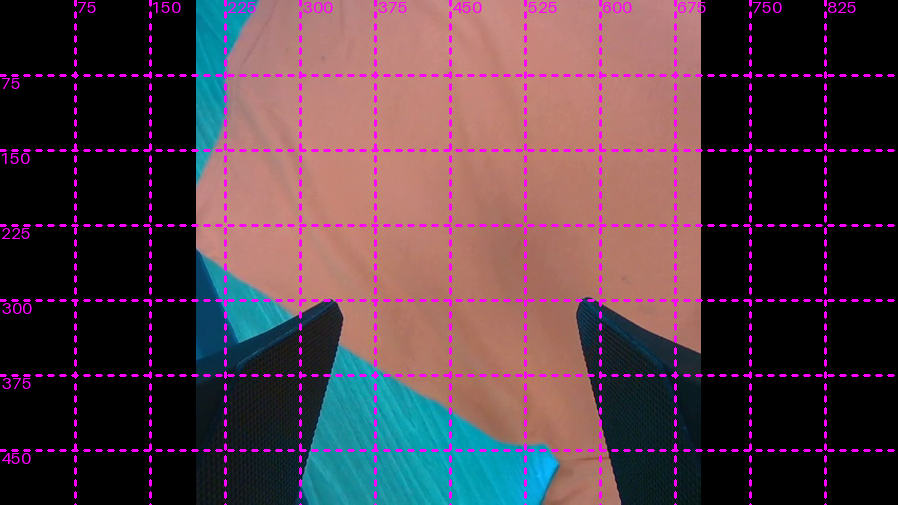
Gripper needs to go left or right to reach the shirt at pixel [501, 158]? Easy: right.
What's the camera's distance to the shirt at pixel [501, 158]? Close to 0.295 m.
